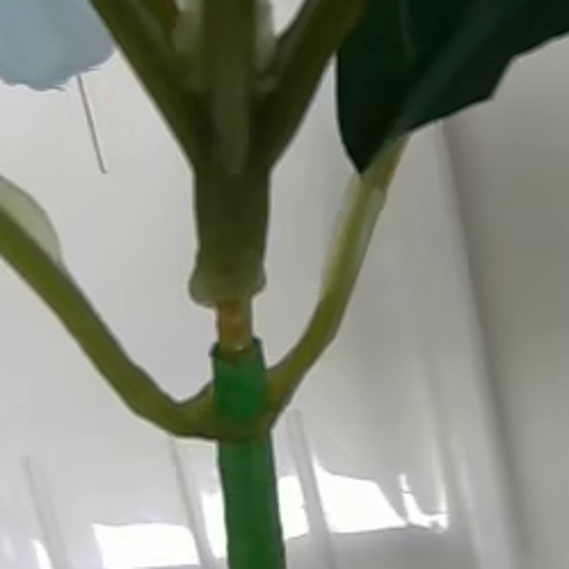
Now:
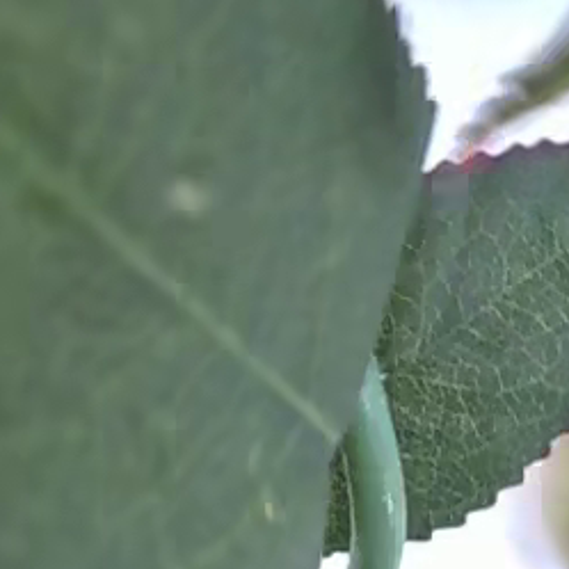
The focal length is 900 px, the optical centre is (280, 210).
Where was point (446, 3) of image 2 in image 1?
out of view
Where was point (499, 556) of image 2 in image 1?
out of view
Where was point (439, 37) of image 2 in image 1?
out of view
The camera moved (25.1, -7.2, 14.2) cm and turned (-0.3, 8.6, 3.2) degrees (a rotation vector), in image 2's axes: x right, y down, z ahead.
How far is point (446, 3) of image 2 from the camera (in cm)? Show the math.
Match in image 1: out of view, so can't triangulate
Depth: about 20.7 cm
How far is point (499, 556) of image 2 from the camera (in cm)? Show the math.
Match in image 1: out of view, so can't triangulate
Depth: about 23.6 cm
